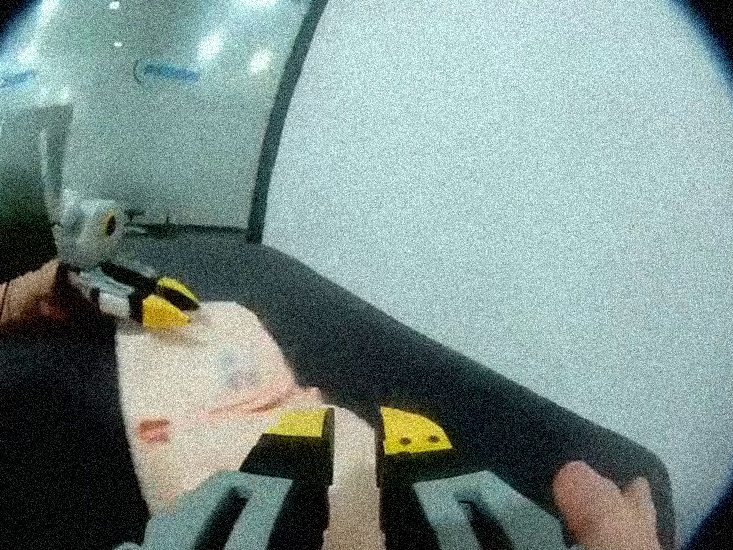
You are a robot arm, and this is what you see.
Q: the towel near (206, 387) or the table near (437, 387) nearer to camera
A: The towel.
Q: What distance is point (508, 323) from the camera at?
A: Its depth is about 38.9 cm.
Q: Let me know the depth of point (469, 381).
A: The camera is 35.7 cm from point (469, 381).
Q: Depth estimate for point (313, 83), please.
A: I'd estimate 72.3 cm.
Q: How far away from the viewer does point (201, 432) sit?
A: I'd estimate 15.3 cm.
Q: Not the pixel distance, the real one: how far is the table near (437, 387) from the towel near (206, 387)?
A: Estimated: 27.3 cm.
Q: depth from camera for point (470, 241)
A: I'd estimate 43.3 cm.
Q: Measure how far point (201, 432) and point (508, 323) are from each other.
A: 42.7 cm
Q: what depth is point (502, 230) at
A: About 39.0 cm.
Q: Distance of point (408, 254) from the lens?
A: Roughly 52.6 cm from the viewpoint.
